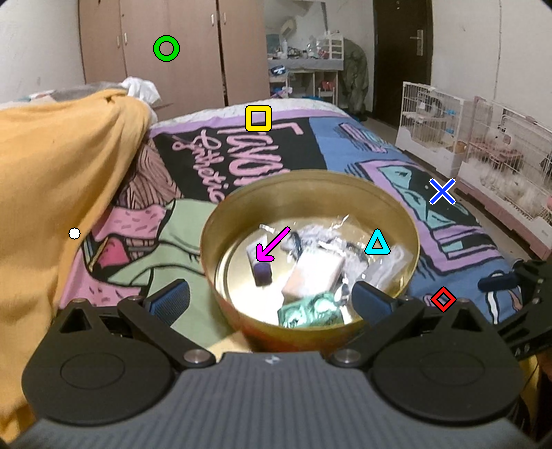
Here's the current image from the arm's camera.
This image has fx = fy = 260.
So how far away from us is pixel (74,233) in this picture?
around 36.9 centimeters
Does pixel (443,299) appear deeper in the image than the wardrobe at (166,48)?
nope
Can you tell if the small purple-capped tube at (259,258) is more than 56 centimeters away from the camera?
nope
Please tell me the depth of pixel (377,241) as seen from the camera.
around 37.6 centimeters
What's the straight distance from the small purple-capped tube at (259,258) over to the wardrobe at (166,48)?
around 204.6 centimeters
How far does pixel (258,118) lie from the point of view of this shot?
around 82.3 centimeters
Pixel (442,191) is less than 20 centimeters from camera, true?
nope
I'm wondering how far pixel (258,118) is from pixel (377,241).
around 62.1 centimeters
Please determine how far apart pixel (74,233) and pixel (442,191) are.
around 75.6 centimeters
